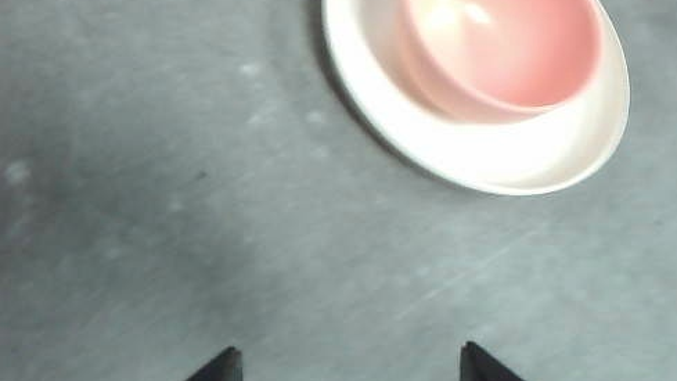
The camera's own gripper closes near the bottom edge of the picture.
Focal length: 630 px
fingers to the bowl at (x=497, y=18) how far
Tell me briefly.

337 mm.

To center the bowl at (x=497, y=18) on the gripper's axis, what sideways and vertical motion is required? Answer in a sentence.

Move 92 mm right and 46 mm up.

